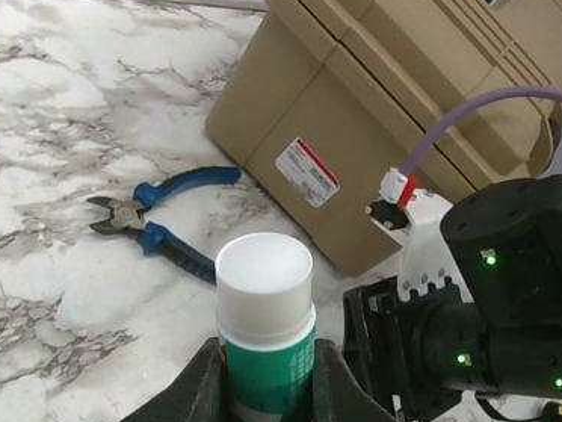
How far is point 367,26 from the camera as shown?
0.416 meters

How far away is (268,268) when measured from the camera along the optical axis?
106 millimetres

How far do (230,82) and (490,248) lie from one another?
0.955 ft

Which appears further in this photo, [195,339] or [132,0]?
[132,0]

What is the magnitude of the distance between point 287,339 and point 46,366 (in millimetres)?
310

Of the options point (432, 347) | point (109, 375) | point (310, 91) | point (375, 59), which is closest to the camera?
point (432, 347)

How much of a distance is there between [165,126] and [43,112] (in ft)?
0.341

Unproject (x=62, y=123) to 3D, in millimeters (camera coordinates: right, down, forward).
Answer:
(-172, -68, 482)

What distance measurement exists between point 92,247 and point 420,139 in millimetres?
248

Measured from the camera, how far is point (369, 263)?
1.716 feet

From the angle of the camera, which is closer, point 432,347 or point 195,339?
point 432,347

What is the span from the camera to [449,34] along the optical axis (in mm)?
426

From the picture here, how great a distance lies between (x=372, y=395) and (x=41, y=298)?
22.8 cm

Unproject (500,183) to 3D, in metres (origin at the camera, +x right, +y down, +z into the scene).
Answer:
(0.119, -0.014, 0.321)

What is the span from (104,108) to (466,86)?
0.963 ft

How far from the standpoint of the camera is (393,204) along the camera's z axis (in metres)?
0.392

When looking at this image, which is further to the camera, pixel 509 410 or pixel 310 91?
pixel 509 410

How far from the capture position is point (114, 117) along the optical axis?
51.4cm

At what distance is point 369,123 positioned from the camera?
450mm

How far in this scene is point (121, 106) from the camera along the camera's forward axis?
52.5 cm

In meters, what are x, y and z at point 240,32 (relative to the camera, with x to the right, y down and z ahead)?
(-0.043, -0.194, 0.678)

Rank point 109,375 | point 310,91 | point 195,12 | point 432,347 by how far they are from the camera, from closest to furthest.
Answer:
point 432,347
point 109,375
point 310,91
point 195,12

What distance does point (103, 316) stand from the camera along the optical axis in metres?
0.409
